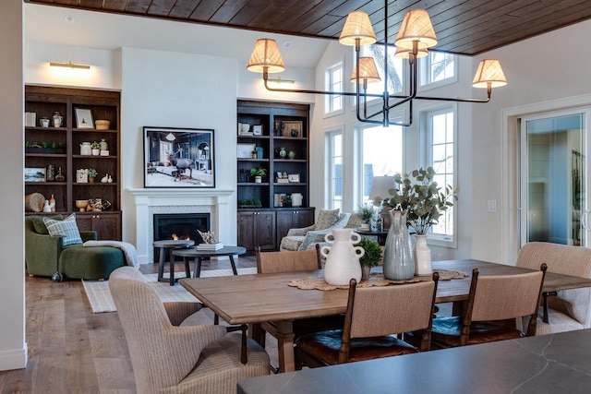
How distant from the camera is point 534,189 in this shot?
16.6ft

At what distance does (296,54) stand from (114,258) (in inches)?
191

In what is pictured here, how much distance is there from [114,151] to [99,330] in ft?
17.0

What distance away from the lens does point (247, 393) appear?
97 cm

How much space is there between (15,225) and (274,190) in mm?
6908

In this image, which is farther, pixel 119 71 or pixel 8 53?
pixel 119 71

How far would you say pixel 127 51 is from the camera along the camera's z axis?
8.52m

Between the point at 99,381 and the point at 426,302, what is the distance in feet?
7.25

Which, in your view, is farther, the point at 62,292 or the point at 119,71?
the point at 119,71

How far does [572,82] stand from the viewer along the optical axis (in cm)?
448

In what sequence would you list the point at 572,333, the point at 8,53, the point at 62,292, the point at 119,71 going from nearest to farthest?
the point at 572,333
the point at 8,53
the point at 62,292
the point at 119,71

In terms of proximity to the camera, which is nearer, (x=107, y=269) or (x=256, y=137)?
(x=107, y=269)

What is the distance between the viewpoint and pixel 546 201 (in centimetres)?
494

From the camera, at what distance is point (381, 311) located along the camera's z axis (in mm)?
2059

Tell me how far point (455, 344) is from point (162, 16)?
10.1 feet

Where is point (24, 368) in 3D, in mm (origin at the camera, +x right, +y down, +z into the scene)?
(-1799, 1140, 3502)

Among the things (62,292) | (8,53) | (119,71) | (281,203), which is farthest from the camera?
(281,203)

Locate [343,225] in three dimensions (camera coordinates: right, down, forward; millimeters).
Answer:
(702, 423, 7785)

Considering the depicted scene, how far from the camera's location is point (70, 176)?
28.2 ft

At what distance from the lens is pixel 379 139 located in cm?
812

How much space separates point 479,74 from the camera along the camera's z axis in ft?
11.3

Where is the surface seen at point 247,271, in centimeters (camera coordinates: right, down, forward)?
(-69, 109, 766)

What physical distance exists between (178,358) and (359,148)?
6.80 meters
